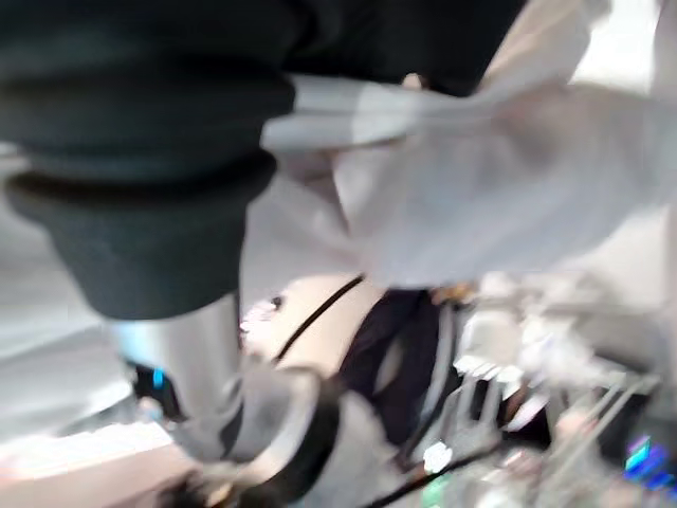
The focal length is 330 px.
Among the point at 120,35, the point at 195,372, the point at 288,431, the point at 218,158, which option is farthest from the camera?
the point at 288,431

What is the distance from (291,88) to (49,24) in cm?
5.7

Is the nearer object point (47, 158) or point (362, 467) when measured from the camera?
point (47, 158)

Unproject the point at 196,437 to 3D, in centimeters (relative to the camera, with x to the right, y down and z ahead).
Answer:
(-5.7, 7.5, 15.1)

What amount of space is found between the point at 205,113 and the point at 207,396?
4.35 inches

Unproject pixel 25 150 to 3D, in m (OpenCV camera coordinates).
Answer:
(-0.075, -0.030, 0.084)

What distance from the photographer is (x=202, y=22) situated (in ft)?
0.244

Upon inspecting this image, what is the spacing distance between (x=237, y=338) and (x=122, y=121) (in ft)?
0.295

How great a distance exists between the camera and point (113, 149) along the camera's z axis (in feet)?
0.270

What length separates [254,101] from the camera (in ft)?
0.302

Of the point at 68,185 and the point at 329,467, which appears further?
the point at 329,467

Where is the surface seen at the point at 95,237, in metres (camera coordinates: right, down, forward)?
(-0.063, -0.009, 0.093)

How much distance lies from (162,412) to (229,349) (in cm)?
3.7

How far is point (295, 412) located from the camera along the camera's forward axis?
22.9cm

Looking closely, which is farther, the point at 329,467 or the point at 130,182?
the point at 329,467

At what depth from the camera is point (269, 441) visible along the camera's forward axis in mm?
227

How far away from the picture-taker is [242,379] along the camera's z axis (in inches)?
6.06

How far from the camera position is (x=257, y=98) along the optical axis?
9.3cm

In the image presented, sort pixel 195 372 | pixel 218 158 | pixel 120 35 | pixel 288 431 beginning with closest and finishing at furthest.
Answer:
pixel 120 35
pixel 218 158
pixel 195 372
pixel 288 431

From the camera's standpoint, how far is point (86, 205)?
0.088m

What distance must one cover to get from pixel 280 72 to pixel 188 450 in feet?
0.538

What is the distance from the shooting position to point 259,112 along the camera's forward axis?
3.77 inches

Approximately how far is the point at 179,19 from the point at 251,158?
38mm
